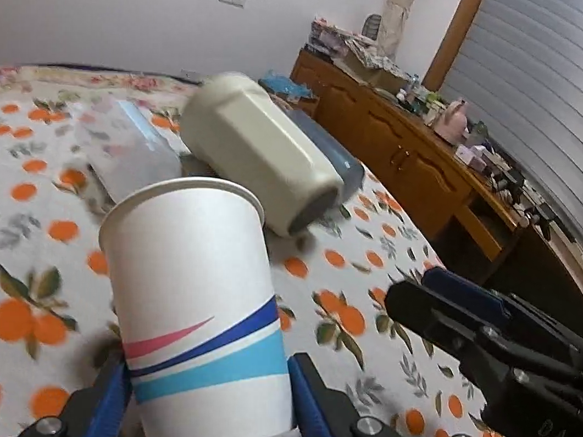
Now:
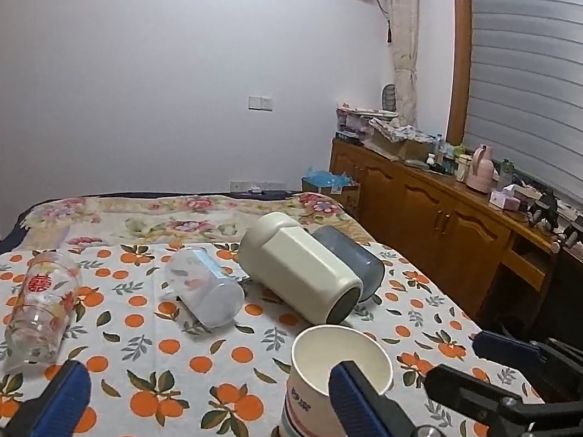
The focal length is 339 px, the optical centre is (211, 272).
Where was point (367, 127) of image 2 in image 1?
[342, 46]
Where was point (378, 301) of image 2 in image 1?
[346, 215]
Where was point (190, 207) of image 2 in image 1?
[133, 85]
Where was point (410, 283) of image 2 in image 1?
[381, 205]
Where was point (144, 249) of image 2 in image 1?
[61, 106]
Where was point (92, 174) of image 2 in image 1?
[35, 46]
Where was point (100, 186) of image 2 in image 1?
[41, 59]
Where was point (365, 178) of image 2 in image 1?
[327, 95]
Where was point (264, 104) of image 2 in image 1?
out of view
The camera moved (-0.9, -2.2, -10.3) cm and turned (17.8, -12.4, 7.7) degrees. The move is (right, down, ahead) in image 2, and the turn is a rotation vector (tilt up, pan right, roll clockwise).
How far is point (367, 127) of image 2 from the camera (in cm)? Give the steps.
Same point in image 1: (342, 46)
Lens distortion: too large to triangulate
Depth ~ 186.7 cm
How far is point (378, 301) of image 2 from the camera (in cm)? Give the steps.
Same point in image 1: (346, 215)
Lens distortion: too large to triangulate
Depth ~ 41.3 cm
